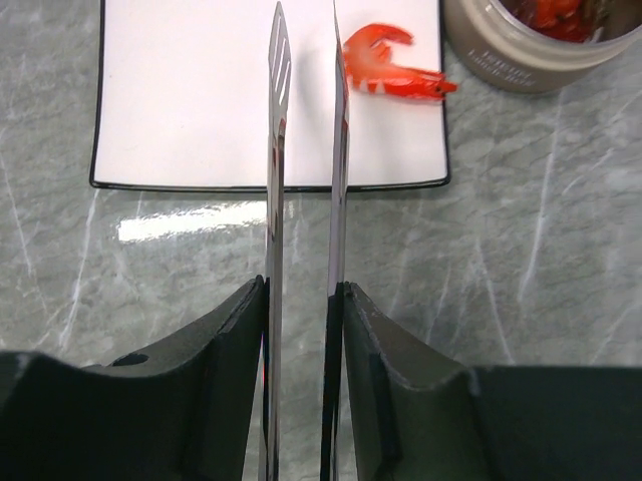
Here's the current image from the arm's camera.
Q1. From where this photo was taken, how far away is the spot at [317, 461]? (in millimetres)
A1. Roughly 243mm

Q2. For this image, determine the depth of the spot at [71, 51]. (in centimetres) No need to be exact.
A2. Roughly 26cm

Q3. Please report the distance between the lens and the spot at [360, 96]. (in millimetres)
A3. Roughly 244mm

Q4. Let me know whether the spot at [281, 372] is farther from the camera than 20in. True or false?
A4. False

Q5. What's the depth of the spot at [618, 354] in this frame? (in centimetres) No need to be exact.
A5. Roughly 25cm

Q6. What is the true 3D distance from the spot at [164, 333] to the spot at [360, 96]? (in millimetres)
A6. Roughly 194mm

